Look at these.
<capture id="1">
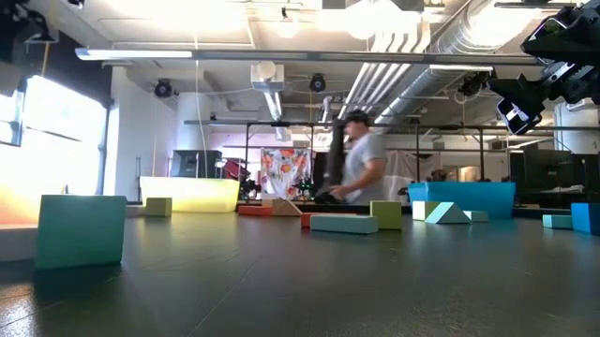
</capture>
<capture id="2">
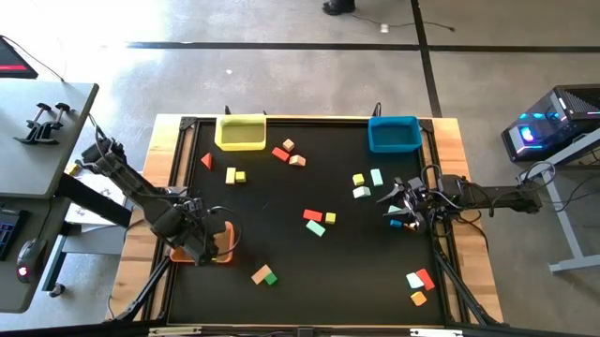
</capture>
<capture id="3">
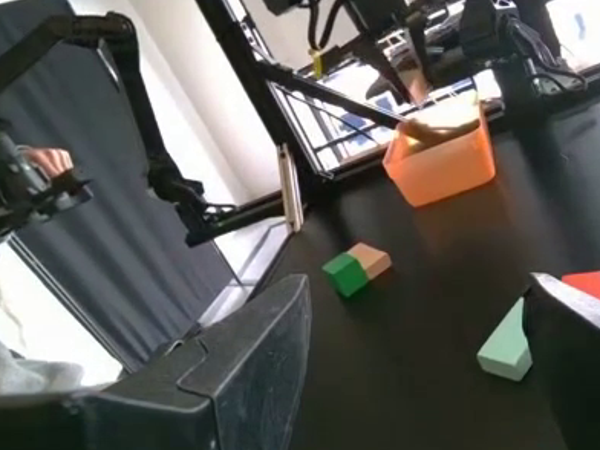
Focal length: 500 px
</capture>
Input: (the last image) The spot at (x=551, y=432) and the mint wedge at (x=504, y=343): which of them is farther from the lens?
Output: the mint wedge at (x=504, y=343)
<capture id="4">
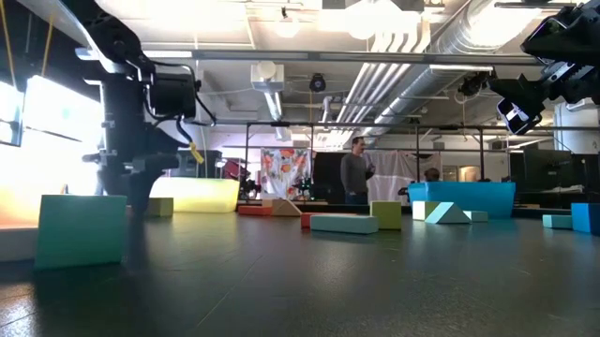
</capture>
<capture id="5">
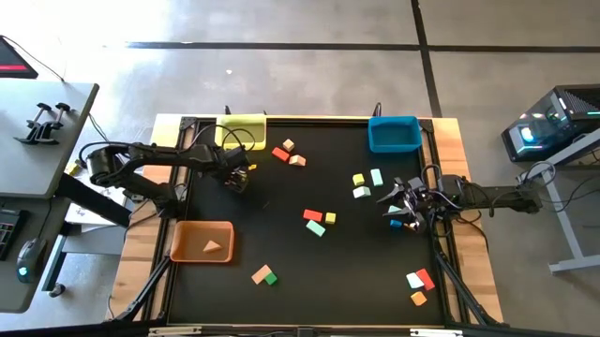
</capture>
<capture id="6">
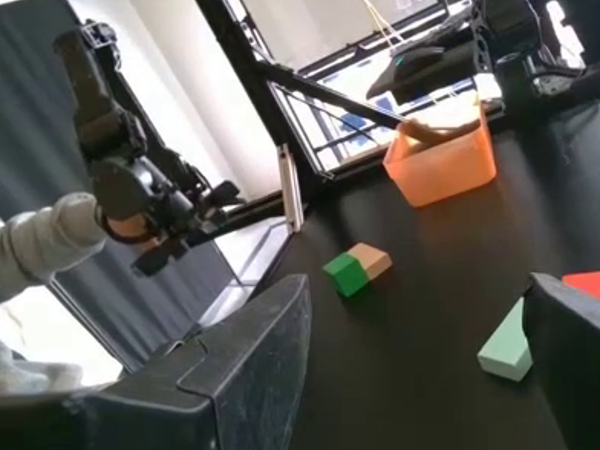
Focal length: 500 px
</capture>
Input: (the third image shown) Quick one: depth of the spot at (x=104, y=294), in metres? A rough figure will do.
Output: 2.4 m
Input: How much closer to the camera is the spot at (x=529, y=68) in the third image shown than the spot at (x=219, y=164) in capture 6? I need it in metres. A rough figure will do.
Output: 2.9 m
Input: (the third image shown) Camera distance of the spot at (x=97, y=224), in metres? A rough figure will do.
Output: 2.4 m
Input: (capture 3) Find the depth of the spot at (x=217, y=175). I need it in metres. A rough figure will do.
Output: 3.6 m
